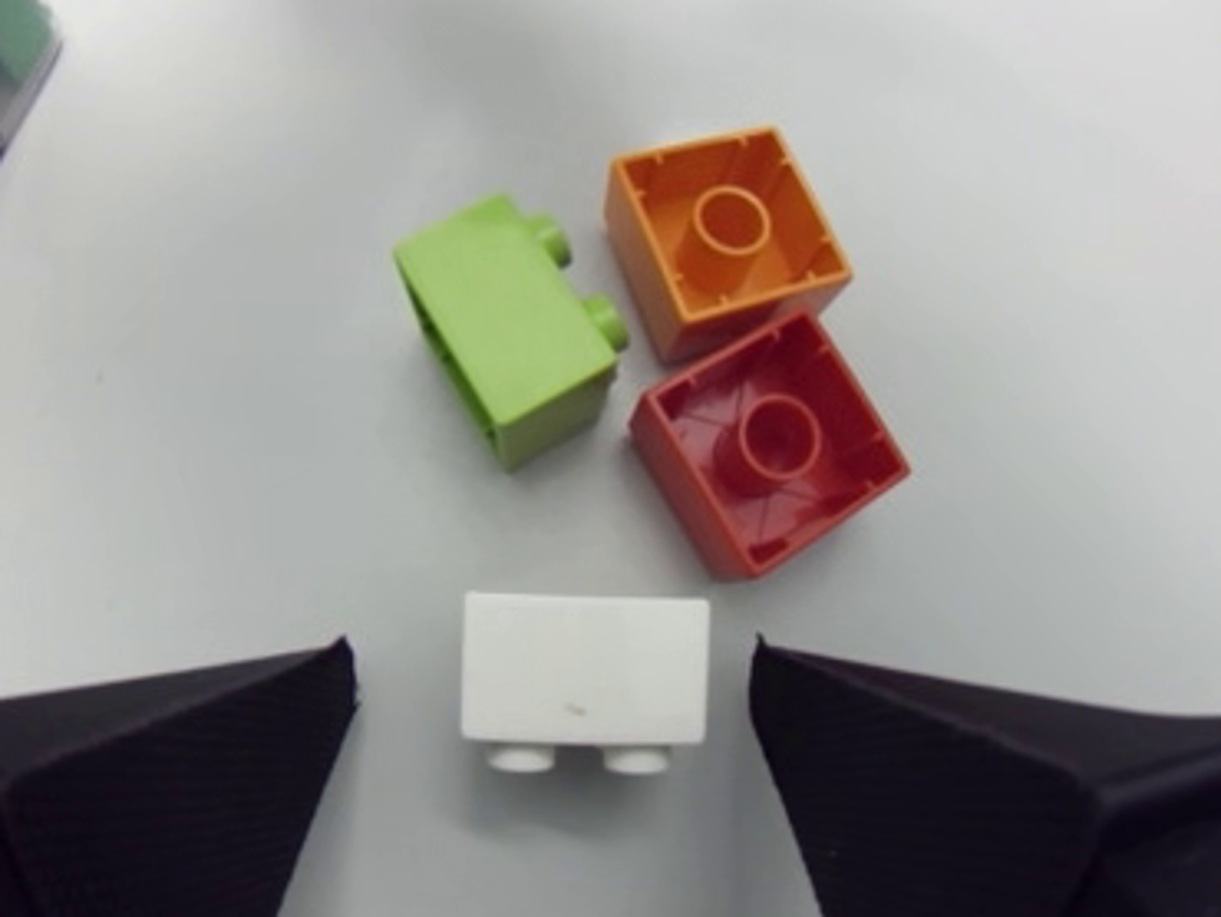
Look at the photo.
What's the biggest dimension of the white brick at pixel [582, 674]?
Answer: 3.1 centimetres
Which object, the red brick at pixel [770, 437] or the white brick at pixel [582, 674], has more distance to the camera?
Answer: the red brick
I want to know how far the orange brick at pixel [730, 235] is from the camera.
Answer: 12.2 centimetres
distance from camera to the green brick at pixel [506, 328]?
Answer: 10.0 centimetres
